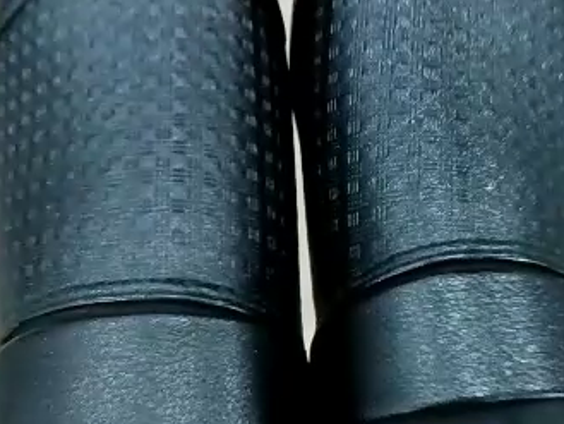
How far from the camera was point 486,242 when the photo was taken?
0.350 feet

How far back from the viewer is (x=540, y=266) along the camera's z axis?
10.7 cm

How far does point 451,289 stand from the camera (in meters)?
0.104

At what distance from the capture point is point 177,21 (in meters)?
0.117

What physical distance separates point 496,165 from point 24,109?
9.1 cm

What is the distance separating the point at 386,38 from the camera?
0.387 feet

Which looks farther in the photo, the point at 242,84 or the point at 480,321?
the point at 242,84

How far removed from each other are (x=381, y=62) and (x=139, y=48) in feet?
0.151

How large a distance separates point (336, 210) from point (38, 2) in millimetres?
74

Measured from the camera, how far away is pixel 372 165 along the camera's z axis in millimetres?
116

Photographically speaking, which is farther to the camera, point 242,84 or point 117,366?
point 242,84

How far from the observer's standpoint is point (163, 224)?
10.8 cm

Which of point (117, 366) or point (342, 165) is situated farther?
point (342, 165)

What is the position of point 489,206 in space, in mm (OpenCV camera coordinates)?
(37, -2, 109)

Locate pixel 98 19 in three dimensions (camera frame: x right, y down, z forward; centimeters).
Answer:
(-3.6, -3.8, 11.4)

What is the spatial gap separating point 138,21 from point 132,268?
0.155ft

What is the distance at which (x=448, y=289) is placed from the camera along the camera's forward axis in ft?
0.341

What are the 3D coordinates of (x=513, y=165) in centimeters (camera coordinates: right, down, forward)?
(4.3, -0.9, 11.1)

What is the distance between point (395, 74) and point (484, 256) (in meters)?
0.038

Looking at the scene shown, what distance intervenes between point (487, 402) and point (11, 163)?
0.099 m

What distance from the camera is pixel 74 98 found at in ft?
0.368
